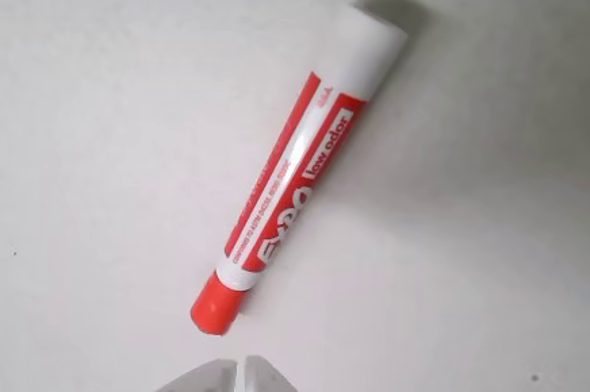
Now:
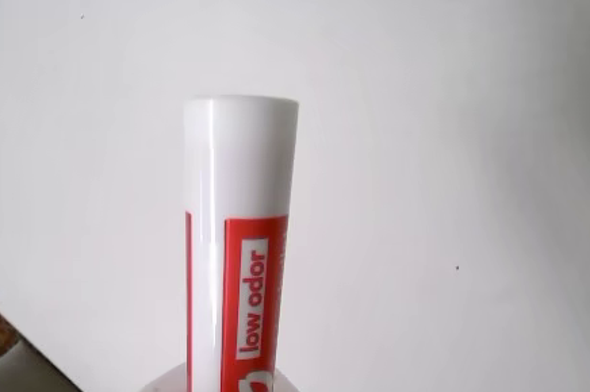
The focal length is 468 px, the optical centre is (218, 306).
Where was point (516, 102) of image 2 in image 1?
[535, 204]
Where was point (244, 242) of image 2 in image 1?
moved
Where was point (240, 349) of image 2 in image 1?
moved
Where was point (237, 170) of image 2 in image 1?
moved
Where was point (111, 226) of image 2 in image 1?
out of view
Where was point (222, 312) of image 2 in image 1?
moved
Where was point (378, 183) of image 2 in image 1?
[396, 327]
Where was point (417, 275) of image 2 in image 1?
out of view
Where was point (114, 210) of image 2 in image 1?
out of view
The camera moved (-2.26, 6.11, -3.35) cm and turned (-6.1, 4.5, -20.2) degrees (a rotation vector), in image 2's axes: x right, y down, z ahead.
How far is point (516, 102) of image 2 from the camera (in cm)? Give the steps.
In image 1: (535, 204)
Lens distortion: small
Corrected for the turn = (535, 204) rotated by (6.1, -4.5, 20.2) degrees = (512, 265)
Disparity in y = 265 − 102 = 163 px
Pixels from centre = 265 − 306 = -41 px
Depth = (focal length × move down − pixels from centre × move ahead) ÷ disparity = (468 × 6.11 − (-41) × (-3.35)) ÷ 163 = (2859.48 − 137.35) ÷ 163 = 2722.13 ÷ 163 = 16.7 cm
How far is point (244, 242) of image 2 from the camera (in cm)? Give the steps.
In image 1: it moved, so can't triangulate
Depth by eye ≈ 8.9 cm
